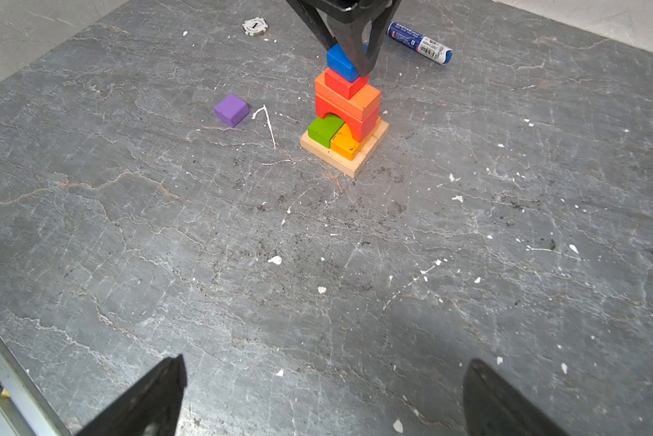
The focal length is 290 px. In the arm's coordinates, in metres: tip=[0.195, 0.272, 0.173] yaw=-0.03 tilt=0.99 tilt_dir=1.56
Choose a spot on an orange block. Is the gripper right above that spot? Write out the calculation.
Orange block: at (346, 139)
Spot straight below the gripper: (326, 377)
Offset right in the image ≈ 0.025 m
Offset up in the image ≈ 0.206 m
Image right, in the arm's axes = (cos(yaw), sin(yaw)) = (cos(-0.03), sin(-0.03)) = (1.000, -0.030)
Image up, in the arm's axes = (-sin(yaw), cos(yaw)) = (0.030, 1.000)
Move = offset right · image right + offset up · image up = 0.025 · (1.000, -0.030) + 0.206 · (0.030, 1.000) = (0.031, 0.205) m
New position = tip + move = (0.195, 0.272) + (0.031, 0.205) = (0.226, 0.477) m
Length of the move = √(0.031² + 0.205²) = 0.207 m
Lined up (within 0.02 m)? 0.207 ≥ 0.02, so no
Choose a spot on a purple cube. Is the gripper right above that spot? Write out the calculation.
Purple cube: at (231, 110)
Spot straight below the gripper: (326, 377)
Offset right in the image ≈ -0.110 m
Offset up in the image ≈ 0.264 m
Image right, in the arm's axes = (cos(yaw), sin(yaw)) = (cos(-0.03), sin(-0.03)) = (1.000, -0.030)
Image up, in the arm's axes = (-sin(yaw), cos(yaw)) = (0.030, 1.000)
Move = offset right · image right + offset up · image up = -0.110 · (1.000, -0.030) + 0.264 · (0.030, 1.000) = (-0.102, 0.267) m
New position = tip + move = (0.195, 0.272) + (-0.102, 0.267) = (0.093, 0.539) m
Length of the move = √((-0.102)² + 0.267²) = 0.286 m
Lined up (within 0.02 m)? 0.286 ≥ 0.02, so no
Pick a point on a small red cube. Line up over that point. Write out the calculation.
Small red cube: at (344, 83)
Spot straight below the gripper: (326, 377)
Offset right in the image ≈ 0.021 m
Offset up in the image ≈ 0.216 m
Image right, in the arm's axes = (cos(yaw), sin(yaw)) = (cos(-0.03), sin(-0.03)) = (1.000, -0.030)
Image up, in the arm's axes = (-sin(yaw), cos(yaw)) = (0.030, 1.000)
Move = offset right · image right + offset up · image up = 0.021 · (1.000, -0.030) + 0.216 · (0.030, 1.000) = (0.027, 0.215) m
New position = tip + move = (0.195, 0.272) + (0.027, 0.215) = (0.222, 0.487) m
Length of the move = √(0.027² + 0.215²) = 0.217 m
Lined up to begin with (within 0.02 m)? 0.217 ≥ 0.02, so no
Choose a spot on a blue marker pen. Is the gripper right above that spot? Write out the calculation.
Blue marker pen: at (420, 44)
Spot straight below the gripper: (326, 377)
Offset right in the image ≈ 0.135 m
Offset up in the image ≈ 0.371 m
Image right, in the arm's axes = (cos(yaw), sin(yaw)) = (cos(-0.03), sin(-0.03)) = (1.000, -0.030)
Image up, in the arm's axes = (-sin(yaw), cos(yaw)) = (0.030, 1.000)
Move = offset right · image right + offset up · image up = 0.135 · (1.000, -0.030) + 0.371 · (0.030, 1.000) = (0.146, 0.367) m
New position = tip + move = (0.195, 0.272) + (0.146, 0.367) = (0.341, 0.639) m
Length of the move = √(0.146² + 0.367²) = 0.395 m
Lined up (within 0.02 m)? 0.395 ≥ 0.02, so no
